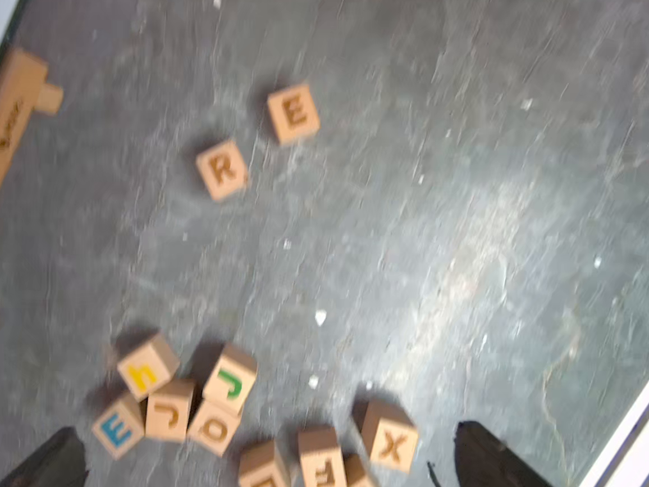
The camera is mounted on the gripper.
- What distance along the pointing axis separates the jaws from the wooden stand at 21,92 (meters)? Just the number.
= 0.190
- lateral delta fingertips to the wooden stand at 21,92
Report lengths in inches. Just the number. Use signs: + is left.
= 6.2
